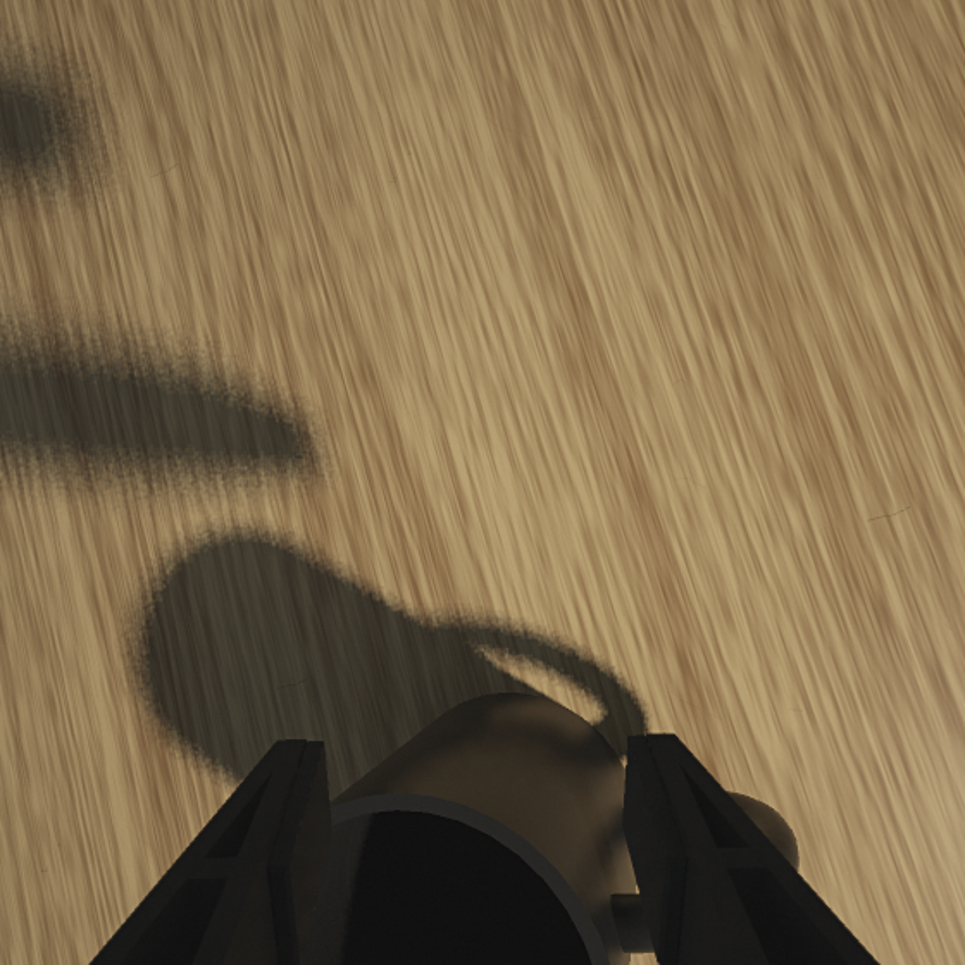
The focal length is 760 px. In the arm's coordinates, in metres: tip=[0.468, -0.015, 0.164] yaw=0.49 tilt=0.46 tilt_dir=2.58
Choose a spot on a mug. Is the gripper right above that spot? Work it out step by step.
Mug: at (471, 879)
Where the gripper would land: (575, 655)
Gap right in the image ≈ -0.033 m
Gap up in the image ≈ -0.065 m
Image right, in the arm's axes = (cos(yaw), sin(yaw)) = (cos(0.49), sin(0.49)) = (0.882, 0.471)
Image up, in the arm's axes = (-sin(yaw), cos(yaw)) = (-0.471, 0.882)
Move = gap right · image right + gap up · image up = -0.033 · (0.882, 0.471) + (-0.065) · (-0.471, 0.882) = (0.002, -0.073) m
Target = tip + move = (0.468, -0.015) + (0.002, -0.073) = (0.470, -0.088) m
Distance to move = √(0.002² + (-0.073)²) = 0.073 m
Lined up (within 0.02 m)? 0.073 ≥ 0.02, so no
